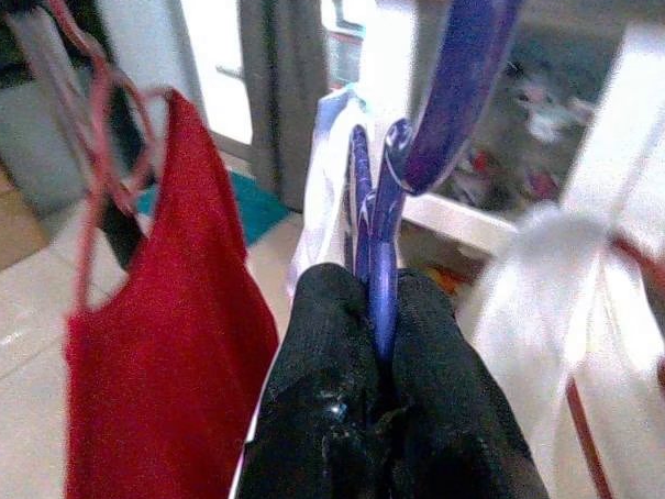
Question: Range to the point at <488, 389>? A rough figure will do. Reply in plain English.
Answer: In this image, the depth of the point at <488, 389> is roughly 6 cm.

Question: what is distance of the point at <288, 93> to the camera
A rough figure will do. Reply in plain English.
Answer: The camera's distance to the point at <288, 93> comes out to 109 cm.

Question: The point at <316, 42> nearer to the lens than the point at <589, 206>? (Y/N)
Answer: N.

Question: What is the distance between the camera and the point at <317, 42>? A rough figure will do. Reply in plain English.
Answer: The point at <317, 42> lies at roughly 100 cm from the camera.

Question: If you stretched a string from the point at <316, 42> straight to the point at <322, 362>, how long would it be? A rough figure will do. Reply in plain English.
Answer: Going straight from the point at <316, 42> to the point at <322, 362> covers 106 cm.

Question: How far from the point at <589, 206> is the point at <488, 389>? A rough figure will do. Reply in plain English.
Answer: The estimated distance from the point at <589, 206> to the point at <488, 389> is 59 cm.

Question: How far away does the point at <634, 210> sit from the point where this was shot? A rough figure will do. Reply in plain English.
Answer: The point at <634, 210> has a depth from the camera of 53 cm.

